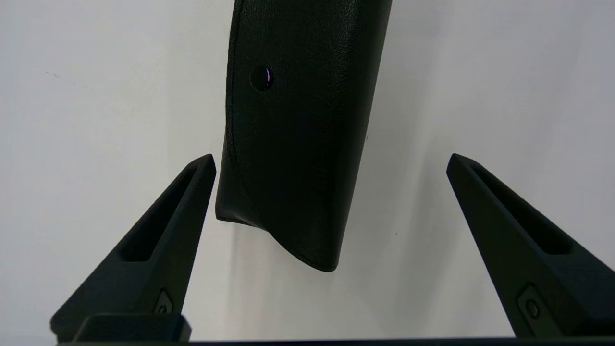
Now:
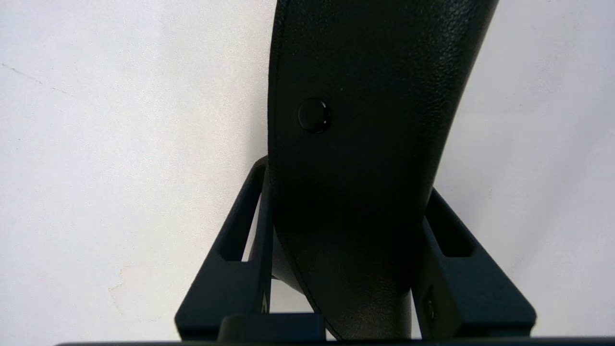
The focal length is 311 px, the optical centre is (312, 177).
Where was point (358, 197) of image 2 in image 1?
[310, 133]
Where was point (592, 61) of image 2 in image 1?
[495, 26]
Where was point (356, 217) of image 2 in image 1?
[311, 150]
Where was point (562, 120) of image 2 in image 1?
[482, 75]
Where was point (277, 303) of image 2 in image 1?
[272, 258]
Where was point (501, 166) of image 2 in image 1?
[439, 117]
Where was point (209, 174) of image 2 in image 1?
[206, 145]
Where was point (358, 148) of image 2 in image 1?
[304, 96]
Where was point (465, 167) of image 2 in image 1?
[410, 122]
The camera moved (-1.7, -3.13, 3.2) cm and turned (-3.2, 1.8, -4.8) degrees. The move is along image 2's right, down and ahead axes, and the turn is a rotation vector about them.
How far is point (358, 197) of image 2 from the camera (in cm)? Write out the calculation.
In image 1: (310, 133)
Lens distortion: small
With the camera's turn undone = (310, 133) rotated by (3.2, -1.8, 4.8) degrees = (305, 115)
Shift in y = 115 − 197 = -82 px
Pixels from centre = 115 − 177 = -62 px
Depth = (focal length × move down − pixels from centre × move ahead) / shift = (311 × (-3.13) − (-62) × 3.2) / (-82) = (-973.43 − (-198.4)) / (-82) = -775.03 / (-82) = 9.5 cm
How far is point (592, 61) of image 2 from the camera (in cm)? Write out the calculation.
In image 1: (495, 26)
Lens distortion: small
With the camera's turn undone = (495, 26) rotated by (3.2, -1.8, 4.8) degrees = (500, 23)
Shift in x = 500 − 592 = -92 px
Pixels from centre = 500 − 312 = 188 px
Depth = (focal length × move right − pixels from centre × move ahead) / shift = (311 × (-1.7) − 188 × 3.2) / (-92) = (-528.7 − 601.6) / (-92) = -1130.3 / (-92) = 12.3 cm
